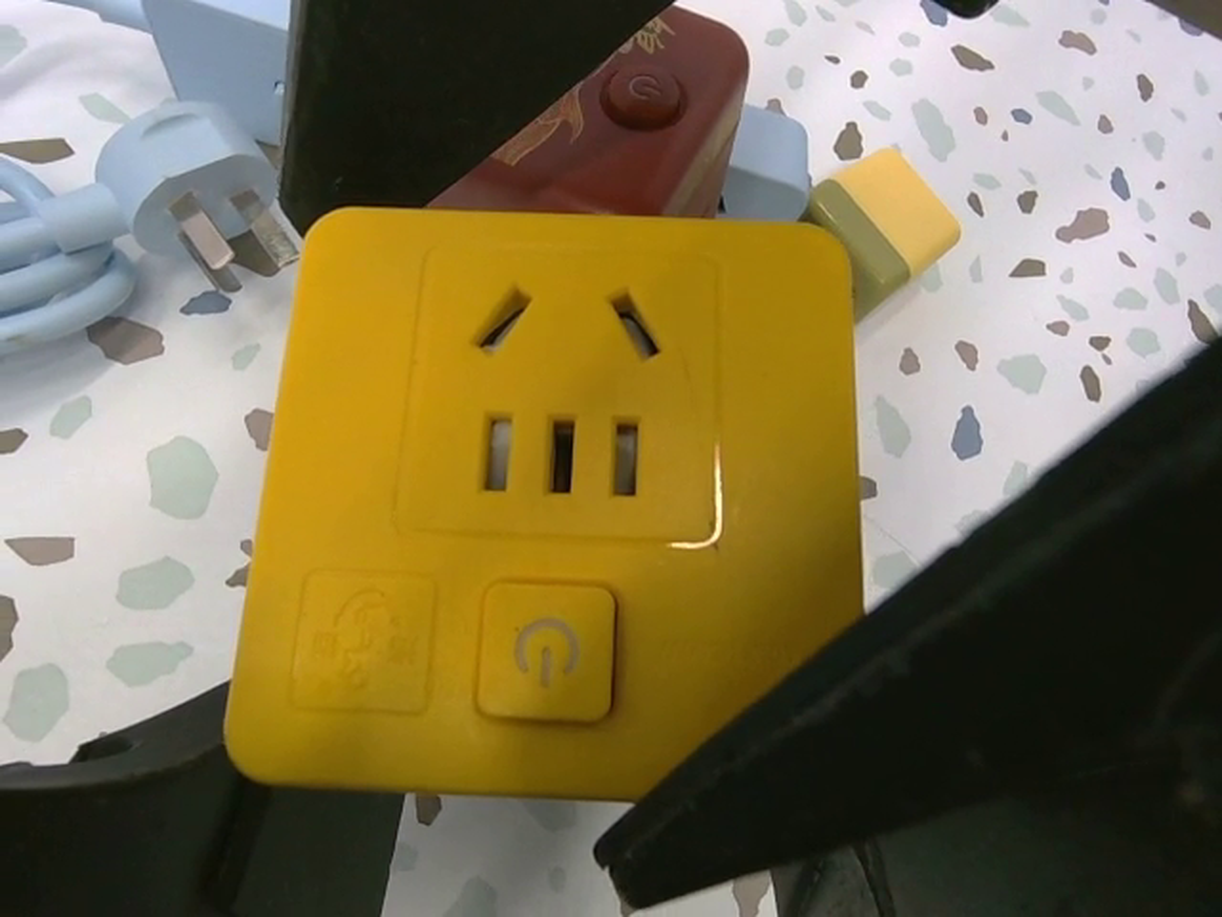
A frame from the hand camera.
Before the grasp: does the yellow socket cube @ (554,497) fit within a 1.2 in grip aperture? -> no
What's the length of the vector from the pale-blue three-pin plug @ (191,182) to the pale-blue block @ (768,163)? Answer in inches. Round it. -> about 5 in
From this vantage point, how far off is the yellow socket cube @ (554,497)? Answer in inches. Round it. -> about 3 in
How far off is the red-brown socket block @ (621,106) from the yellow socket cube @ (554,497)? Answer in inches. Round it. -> about 3 in
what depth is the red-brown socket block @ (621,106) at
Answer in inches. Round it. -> about 5 in
